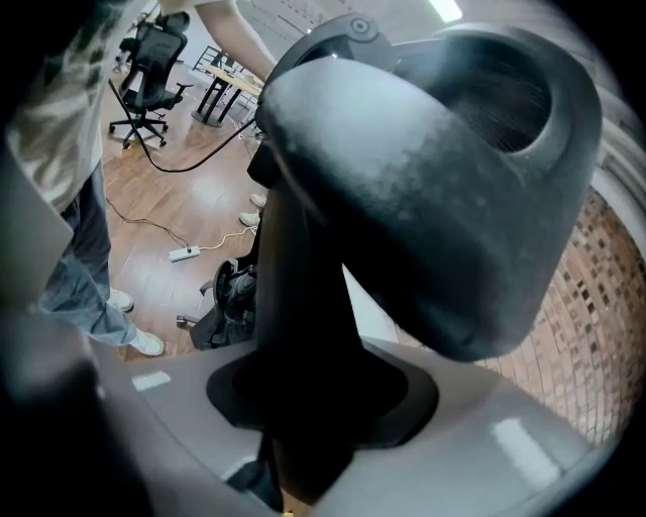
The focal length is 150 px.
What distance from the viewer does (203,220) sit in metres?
0.998

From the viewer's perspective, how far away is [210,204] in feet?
3.622

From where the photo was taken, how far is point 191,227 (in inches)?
35.37

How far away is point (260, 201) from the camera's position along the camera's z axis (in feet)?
5.172
